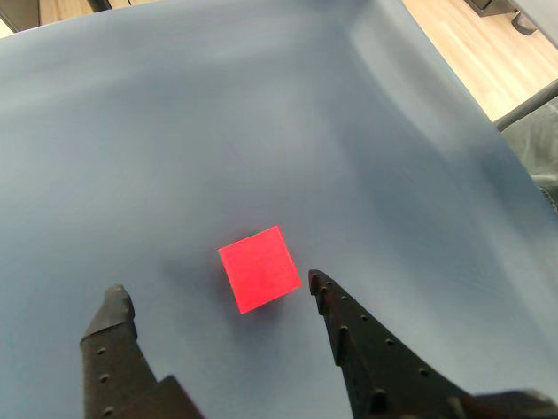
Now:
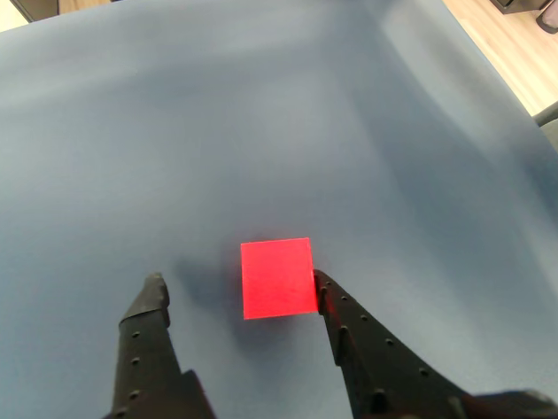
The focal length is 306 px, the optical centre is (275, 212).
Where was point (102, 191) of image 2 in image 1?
[24, 289]
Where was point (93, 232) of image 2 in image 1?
[17, 335]
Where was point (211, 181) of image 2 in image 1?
[141, 261]
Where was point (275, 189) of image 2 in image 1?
[209, 260]
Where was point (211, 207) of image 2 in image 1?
[142, 289]
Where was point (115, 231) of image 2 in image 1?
[40, 331]
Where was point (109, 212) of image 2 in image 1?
[33, 310]
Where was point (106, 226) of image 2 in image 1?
[30, 326]
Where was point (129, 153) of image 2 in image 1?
[52, 243]
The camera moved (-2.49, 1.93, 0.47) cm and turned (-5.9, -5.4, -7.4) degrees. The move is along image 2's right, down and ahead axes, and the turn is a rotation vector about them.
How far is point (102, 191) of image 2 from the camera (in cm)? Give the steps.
In image 1: (24, 289)
Lens distortion: small
With the camera's turn undone = (24, 289) rotated by (5.9, 5.4, 7.4) degrees = (67, 224)
Disparity in x = 67 − 102 = -35 px
Pixels from centre = 67 − 275 = -208 px
Depth = (focal length × move right − pixels from centre × move ahead) ÷ disparity = (306 × (-2.49) − (-208) × 0.47) ÷ (-35) = (-761.94 − (-97.76)) ÷ (-35) = -664.18 ÷ (-35) = 19.0 cm
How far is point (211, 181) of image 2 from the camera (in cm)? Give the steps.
In image 1: (141, 261)
Lens distortion: small
With the camera's turn undone = (141, 261) rotated by (5.9, 5.4, 7.4) degrees = (172, 213)
Disparity in x = 172 − 211 = -39 px
Pixels from centre = 172 − 275 = -103 px
Depth = (focal length × move right − pixels from centre × move ahead) ÷ disparity = (306 × (-2.49) − (-103) × 0.47) ÷ (-39) = (-761.94 − (-48.41)) ÷ (-39) = -713.53 ÷ (-39) = 18.3 cm
